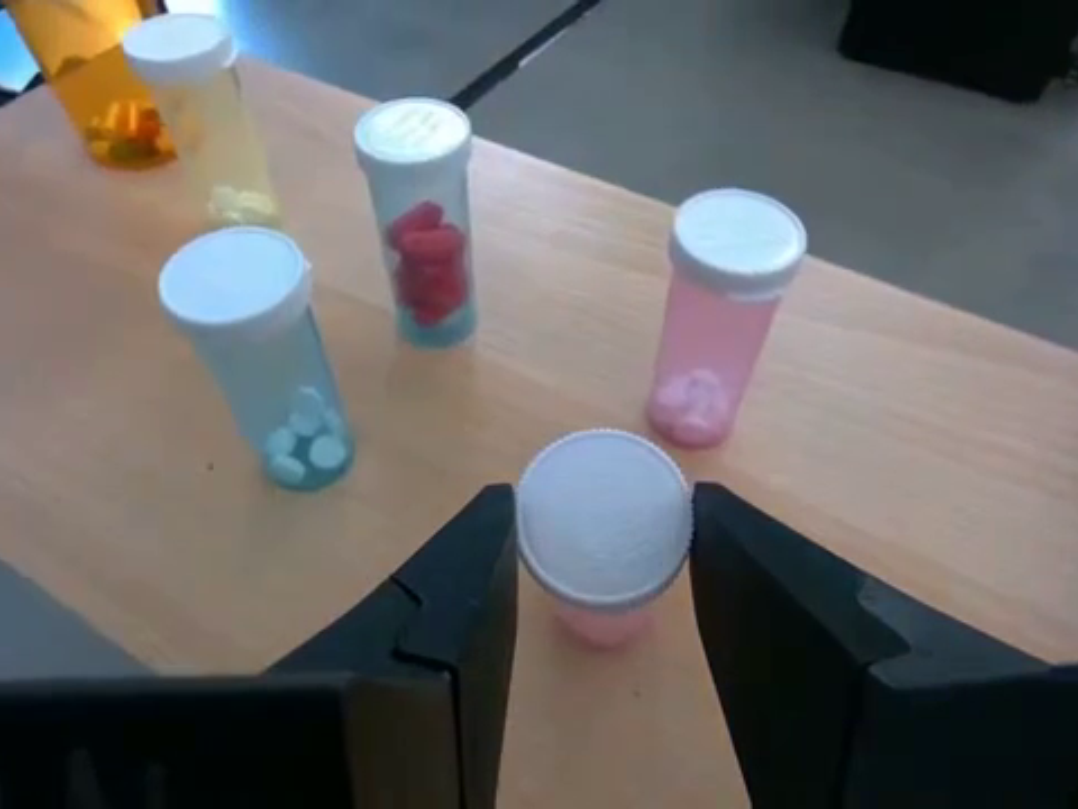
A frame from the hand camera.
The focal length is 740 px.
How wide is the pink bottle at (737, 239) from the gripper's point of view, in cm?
Roughly 2.2 cm

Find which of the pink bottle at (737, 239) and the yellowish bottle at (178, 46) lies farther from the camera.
The yellowish bottle

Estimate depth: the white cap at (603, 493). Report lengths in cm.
Roughly 10.6 cm

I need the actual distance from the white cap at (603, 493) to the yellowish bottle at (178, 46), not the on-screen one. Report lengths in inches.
Roughly 6.6 in

